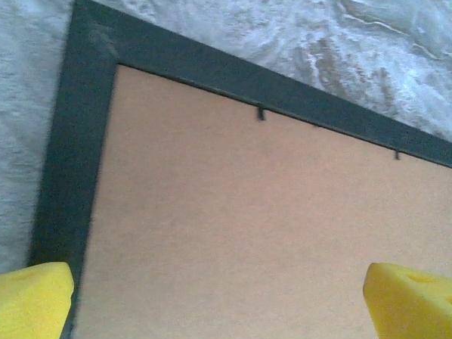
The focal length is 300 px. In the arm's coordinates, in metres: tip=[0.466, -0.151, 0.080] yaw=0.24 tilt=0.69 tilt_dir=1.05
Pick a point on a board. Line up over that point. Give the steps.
Board: pixel (255, 236)
Spot straight below the gripper: (164, 246)
Offset right in the image ~ 0.053 m
Offset up in the image ~ 0.001 m
Image right, in the arm's axes = (cos(yaw), sin(yaw)) = (cos(0.24), sin(0.24)) = (0.971, 0.238)
Image up, in the arm's axes = (-sin(yaw), cos(yaw)) = (-0.238, 0.971)
Move = offset right * image right + offset up * image up = 0.053 * (0.971, 0.238) + 0.001 * (-0.238, 0.971) = (0.051, 0.014) m
New position = tip + move = (0.466, -0.151) + (0.051, 0.014) = (0.517, -0.137) m
Length of the move = sqrt(0.051**2 + 0.014**2) = 0.053 m
Lined up already (within 0.02 m)? 0.053 >= 0.02, so no
